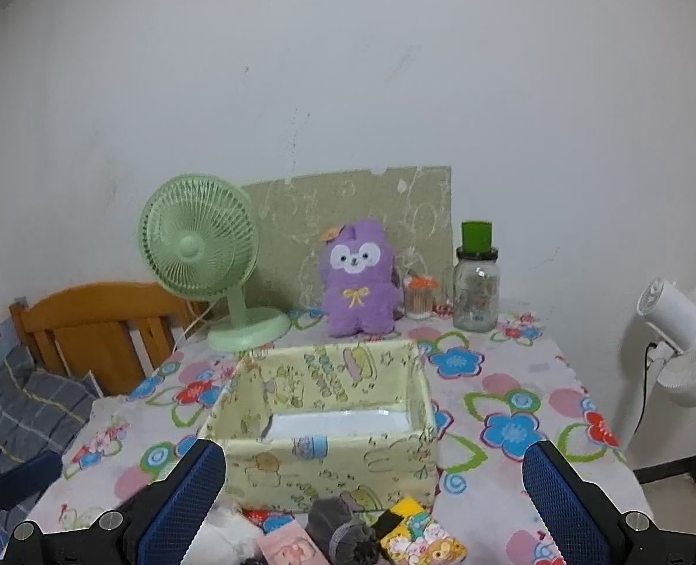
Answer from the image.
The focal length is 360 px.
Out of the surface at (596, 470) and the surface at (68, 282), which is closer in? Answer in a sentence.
When the surface at (596, 470) and the surface at (68, 282) are compared by distance to the camera, the closer is the surface at (596, 470).
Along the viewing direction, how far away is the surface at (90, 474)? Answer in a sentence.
The scene depth at the surface at (90, 474) is 13.1 inches.
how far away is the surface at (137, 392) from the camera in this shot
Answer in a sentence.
The camera is separated from the surface at (137, 392) by 20.6 inches.
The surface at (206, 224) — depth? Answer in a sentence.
The camera is separated from the surface at (206, 224) by 20.4 inches.
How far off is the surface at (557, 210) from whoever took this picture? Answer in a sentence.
From the viewpoint of this photo, the surface at (557, 210) is 25.1 inches away.
